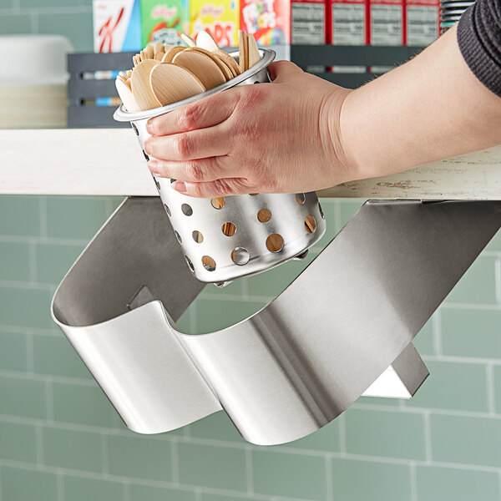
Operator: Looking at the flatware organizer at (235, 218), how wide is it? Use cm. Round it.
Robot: About 13 centimetres across.
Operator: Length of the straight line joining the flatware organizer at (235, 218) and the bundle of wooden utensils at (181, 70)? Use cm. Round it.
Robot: Straight line: 11 centimetres.
